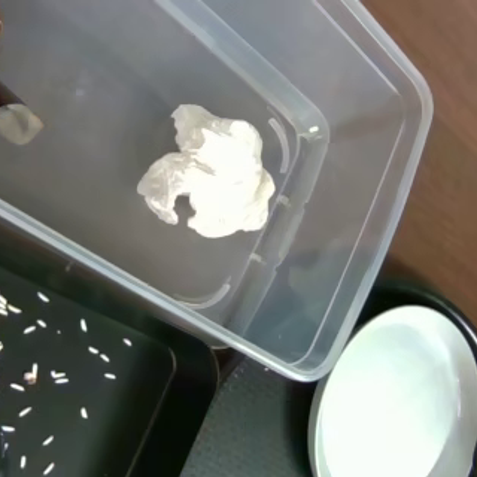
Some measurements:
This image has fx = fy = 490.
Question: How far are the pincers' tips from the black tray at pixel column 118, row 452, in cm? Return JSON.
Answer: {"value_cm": 21.8}

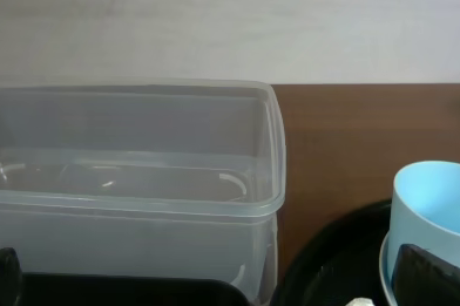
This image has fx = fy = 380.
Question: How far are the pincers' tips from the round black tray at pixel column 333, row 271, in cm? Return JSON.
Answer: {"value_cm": 23.8}

